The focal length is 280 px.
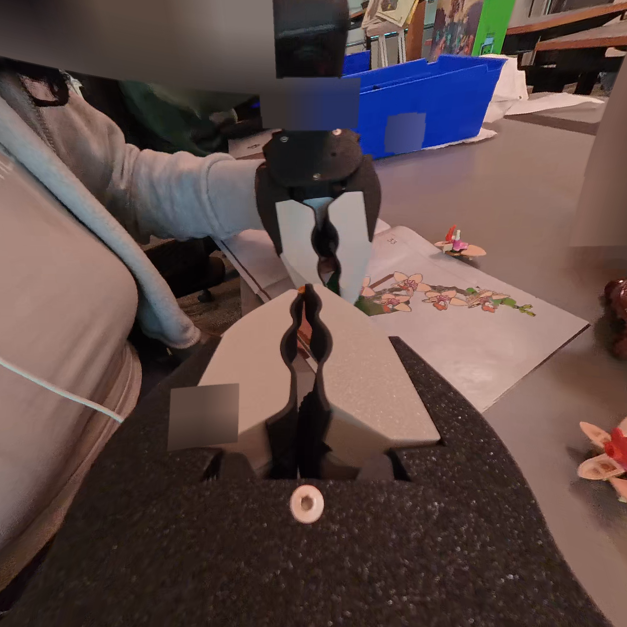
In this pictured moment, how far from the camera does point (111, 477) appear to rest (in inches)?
2.18

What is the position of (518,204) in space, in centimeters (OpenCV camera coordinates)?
(23.4, -12.5, 32.3)

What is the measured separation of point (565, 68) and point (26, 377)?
2.656 m

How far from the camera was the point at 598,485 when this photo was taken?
0.433ft

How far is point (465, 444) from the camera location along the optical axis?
63 millimetres

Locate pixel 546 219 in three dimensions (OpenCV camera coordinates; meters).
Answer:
(0.240, -0.097, 0.292)

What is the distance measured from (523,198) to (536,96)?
1.761 feet

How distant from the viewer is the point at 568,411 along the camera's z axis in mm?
157

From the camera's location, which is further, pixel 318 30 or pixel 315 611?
pixel 318 30

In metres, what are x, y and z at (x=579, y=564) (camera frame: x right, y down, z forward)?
(0.107, 0.102, 0.115)

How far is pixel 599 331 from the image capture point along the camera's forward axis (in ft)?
0.623

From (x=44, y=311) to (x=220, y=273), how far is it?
0.270m

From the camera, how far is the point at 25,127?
7.15 inches

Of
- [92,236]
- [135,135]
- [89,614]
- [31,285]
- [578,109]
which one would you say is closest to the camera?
[89,614]

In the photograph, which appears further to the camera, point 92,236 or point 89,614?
point 92,236

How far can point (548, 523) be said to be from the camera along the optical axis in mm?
125

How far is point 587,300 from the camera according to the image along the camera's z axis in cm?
21.0

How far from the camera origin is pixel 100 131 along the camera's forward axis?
283mm

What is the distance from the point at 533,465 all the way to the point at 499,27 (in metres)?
1.040

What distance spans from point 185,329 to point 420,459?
0.280m

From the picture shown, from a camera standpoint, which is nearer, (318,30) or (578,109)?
(318,30)

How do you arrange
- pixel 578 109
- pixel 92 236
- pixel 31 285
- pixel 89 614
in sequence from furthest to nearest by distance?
1. pixel 578 109
2. pixel 92 236
3. pixel 31 285
4. pixel 89 614

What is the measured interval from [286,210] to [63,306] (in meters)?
0.159
